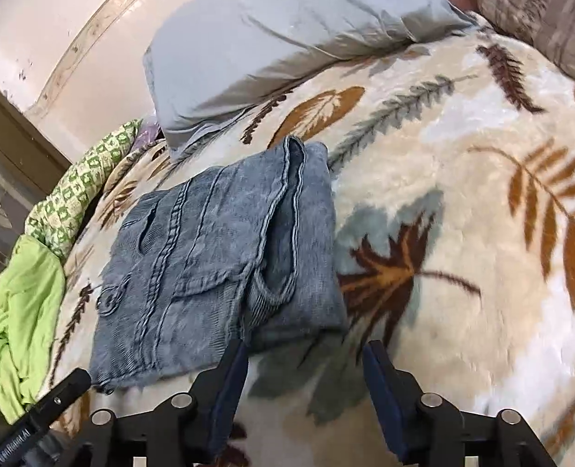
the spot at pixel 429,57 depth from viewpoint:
327 millimeters.
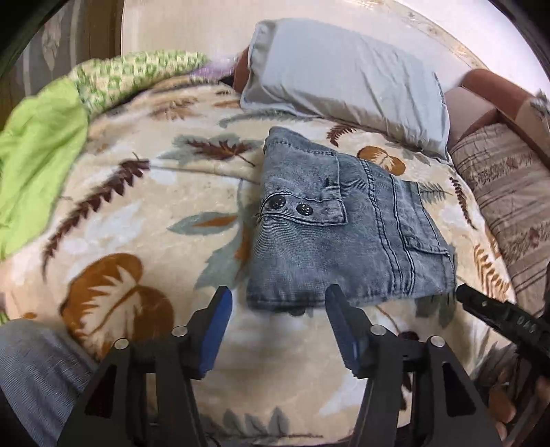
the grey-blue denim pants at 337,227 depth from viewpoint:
185 millimeters.
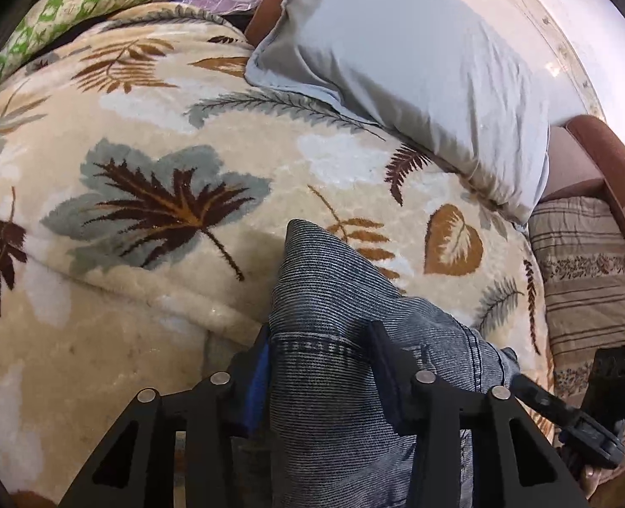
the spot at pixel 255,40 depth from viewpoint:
317 millimeters.
